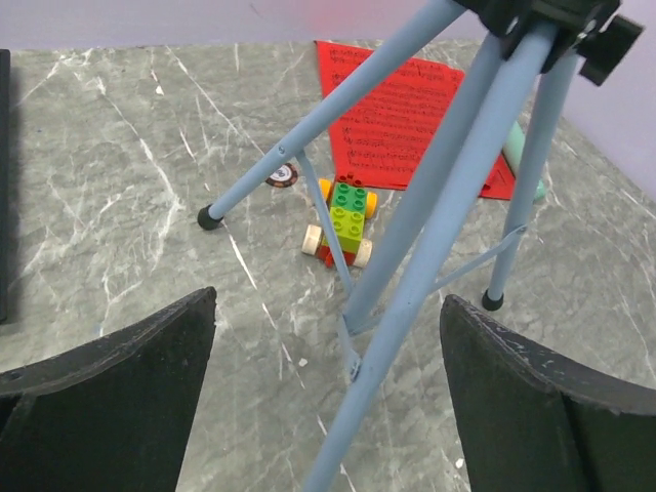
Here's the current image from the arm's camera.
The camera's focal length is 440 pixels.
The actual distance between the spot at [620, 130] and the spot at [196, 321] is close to 768 millimeters.
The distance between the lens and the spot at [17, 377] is 79 millimeters.
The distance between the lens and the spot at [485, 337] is 101 millimeters.
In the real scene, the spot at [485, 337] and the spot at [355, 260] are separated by 309 millimeters, point to point.
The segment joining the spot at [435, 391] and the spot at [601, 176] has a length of 467 millimeters.
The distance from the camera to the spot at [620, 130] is 676 millimeters.
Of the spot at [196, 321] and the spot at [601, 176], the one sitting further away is the spot at [601, 176].
